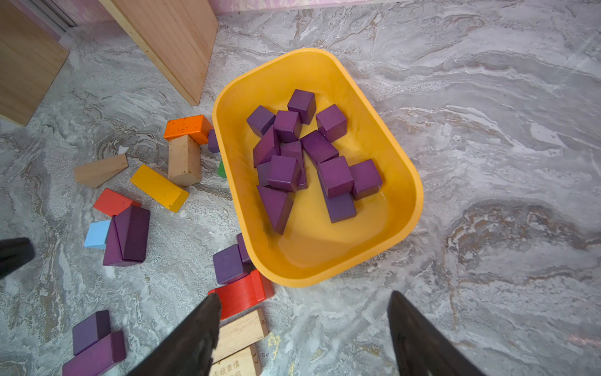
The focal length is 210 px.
**Question:** Scanning the image from right to left, would you reach the purple cube located at (261, 119) before or after the gripper?
Options: before | after
**Answer:** after

**Question:** Which edge of the purple cube located at (261, 119), right or left as the camera sees it, should a person grab to hold it at the end farthest from the gripper?
Options: right | left
**Answer:** left

**Question:** With image x growing to the right, if the target is the blue block located at (99, 227) and the gripper is at the red block located at (245, 293), is the error (target x minus gripper x) negative or positive?
Options: negative | positive
**Answer:** negative

**Question:** If a tape measure were stretched from the red block located at (245, 293) to the blue block located at (99, 227), which way would it unroll in the image, left or right?
Options: left | right
**Answer:** left

